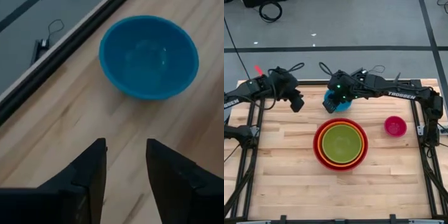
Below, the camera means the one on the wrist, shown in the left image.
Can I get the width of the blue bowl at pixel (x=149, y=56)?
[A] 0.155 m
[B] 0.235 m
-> A
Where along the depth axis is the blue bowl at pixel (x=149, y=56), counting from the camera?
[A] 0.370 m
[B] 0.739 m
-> A
